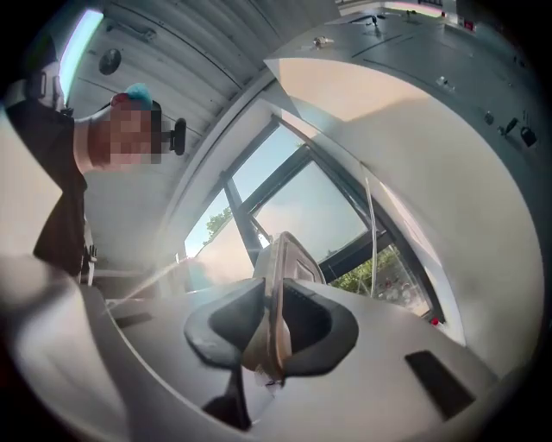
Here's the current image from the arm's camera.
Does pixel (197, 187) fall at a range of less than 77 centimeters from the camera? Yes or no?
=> No.
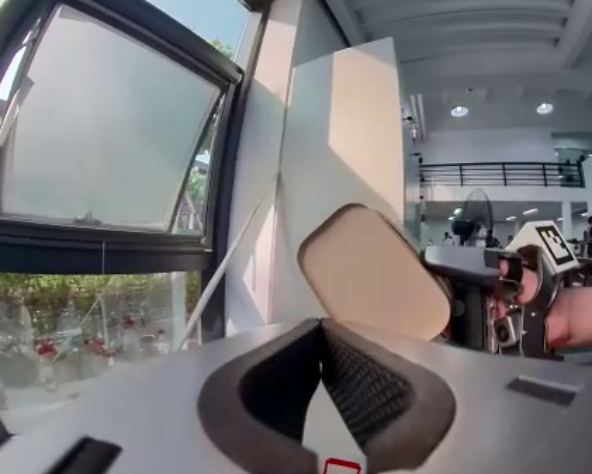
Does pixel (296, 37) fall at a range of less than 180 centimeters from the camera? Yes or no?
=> Yes.
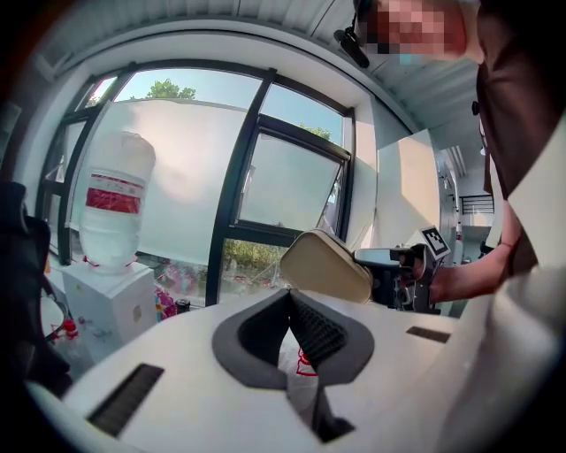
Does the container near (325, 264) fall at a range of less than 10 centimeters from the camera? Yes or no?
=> No.
